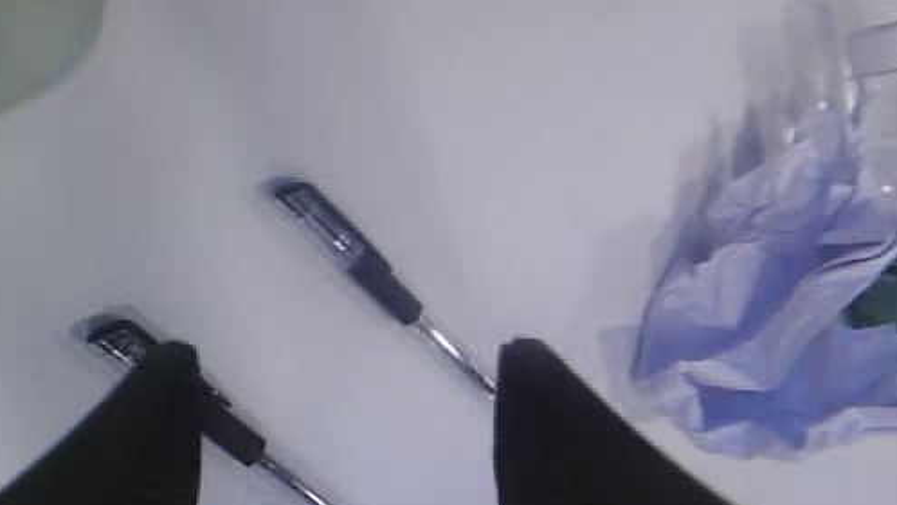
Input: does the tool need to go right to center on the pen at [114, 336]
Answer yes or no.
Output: no
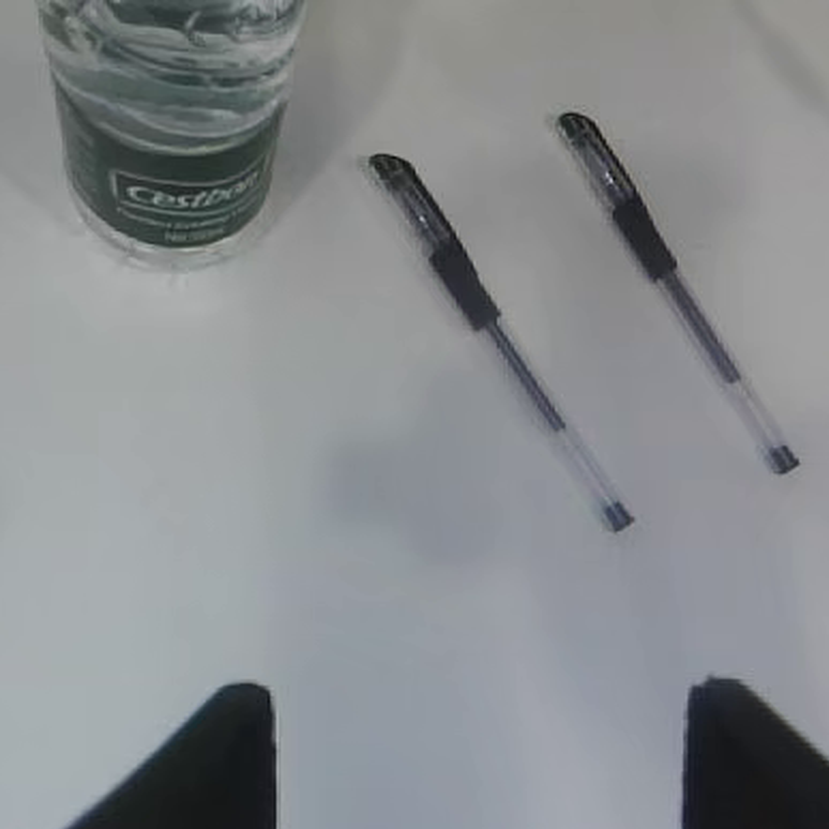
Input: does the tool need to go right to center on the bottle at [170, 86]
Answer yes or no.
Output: no
